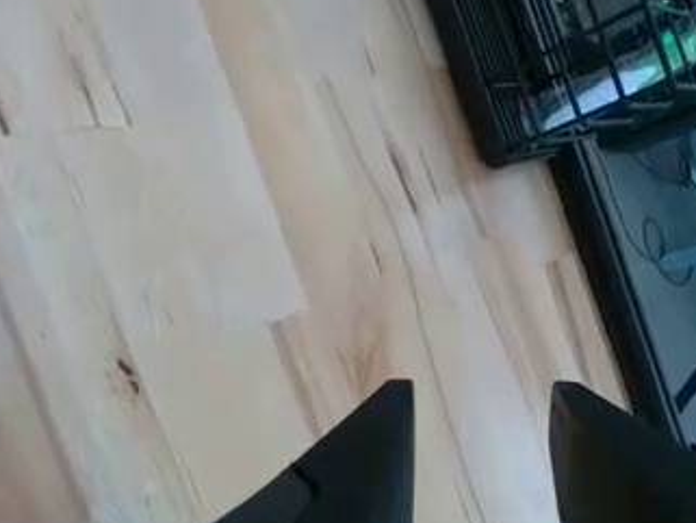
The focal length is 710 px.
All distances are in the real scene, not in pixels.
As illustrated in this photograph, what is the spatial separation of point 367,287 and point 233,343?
0.227 ft

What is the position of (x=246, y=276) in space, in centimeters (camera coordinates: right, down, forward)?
(-3.3, 0.5, 23.8)

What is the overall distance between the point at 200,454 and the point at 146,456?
0.02 m

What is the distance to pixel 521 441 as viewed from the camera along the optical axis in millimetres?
324

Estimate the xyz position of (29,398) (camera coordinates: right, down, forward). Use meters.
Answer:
(-0.078, 0.034, 0.181)

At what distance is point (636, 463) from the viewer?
0.240 ft

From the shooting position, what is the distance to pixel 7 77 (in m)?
0.20

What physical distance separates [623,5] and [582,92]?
0.169 feet

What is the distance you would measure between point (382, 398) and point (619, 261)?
362mm

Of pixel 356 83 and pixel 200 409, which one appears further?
pixel 356 83

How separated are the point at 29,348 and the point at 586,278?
0.33m

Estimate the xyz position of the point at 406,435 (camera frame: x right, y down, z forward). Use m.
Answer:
(0.007, 0.021, 0.086)

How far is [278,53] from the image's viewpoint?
0.28 m

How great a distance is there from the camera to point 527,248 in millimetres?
377

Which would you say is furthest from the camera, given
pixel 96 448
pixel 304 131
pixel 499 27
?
pixel 499 27

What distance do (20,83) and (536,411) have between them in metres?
0.26

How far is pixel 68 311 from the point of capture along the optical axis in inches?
7.62

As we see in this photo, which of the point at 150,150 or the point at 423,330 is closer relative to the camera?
the point at 150,150

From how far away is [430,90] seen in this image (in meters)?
0.35

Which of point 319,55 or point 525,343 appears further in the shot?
point 525,343

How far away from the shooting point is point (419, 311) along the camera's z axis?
0.975 ft

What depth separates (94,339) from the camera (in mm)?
196

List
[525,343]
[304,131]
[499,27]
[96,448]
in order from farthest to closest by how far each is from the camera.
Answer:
[499,27]
[525,343]
[304,131]
[96,448]
